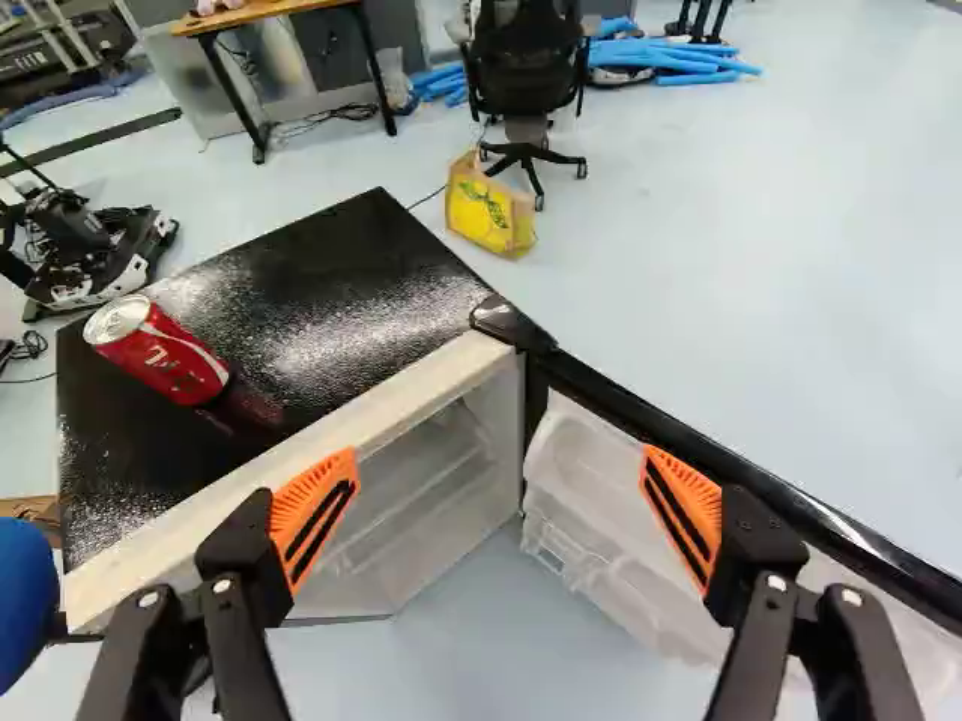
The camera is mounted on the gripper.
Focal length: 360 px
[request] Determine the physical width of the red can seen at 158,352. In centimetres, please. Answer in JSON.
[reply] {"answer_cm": 5.9}
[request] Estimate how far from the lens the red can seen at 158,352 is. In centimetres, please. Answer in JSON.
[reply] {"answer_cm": 30.2}
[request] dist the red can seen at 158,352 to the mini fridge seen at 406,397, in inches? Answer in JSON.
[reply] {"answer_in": 8.3}
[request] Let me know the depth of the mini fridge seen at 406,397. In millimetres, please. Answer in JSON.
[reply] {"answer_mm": 348}
